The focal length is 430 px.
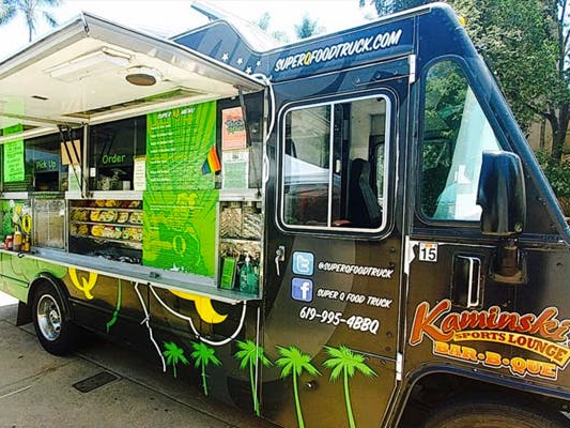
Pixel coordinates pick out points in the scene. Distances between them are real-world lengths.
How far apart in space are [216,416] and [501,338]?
2.36m

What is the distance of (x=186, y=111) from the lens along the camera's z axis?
342 centimetres

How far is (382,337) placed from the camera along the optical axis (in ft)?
7.36

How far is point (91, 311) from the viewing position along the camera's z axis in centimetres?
419

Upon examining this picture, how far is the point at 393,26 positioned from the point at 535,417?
202 centimetres

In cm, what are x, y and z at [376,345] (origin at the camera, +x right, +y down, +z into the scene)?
(49, 70, 226)

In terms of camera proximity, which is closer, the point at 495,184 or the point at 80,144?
the point at 495,184

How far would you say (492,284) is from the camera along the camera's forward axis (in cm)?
192

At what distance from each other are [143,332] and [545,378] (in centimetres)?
296

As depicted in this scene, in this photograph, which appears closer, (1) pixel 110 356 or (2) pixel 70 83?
(2) pixel 70 83

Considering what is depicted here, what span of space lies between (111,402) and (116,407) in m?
0.10

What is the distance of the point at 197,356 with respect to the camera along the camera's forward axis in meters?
3.17

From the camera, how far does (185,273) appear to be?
3413 mm

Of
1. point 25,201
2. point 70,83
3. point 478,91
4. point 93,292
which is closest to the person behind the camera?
point 478,91

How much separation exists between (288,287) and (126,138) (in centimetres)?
240

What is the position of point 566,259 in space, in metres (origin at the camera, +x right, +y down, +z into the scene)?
(1.19, 0.19, 1.77)

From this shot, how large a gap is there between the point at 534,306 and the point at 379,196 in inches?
35.8

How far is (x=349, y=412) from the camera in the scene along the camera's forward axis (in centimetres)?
237

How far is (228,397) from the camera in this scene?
299 centimetres

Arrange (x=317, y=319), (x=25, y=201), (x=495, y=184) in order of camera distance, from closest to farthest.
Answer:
(x=495, y=184) < (x=317, y=319) < (x=25, y=201)

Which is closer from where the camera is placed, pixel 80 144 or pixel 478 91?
pixel 478 91

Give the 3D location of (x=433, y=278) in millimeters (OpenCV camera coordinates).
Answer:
(729, 317, 2067)

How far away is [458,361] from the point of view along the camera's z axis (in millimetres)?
2006
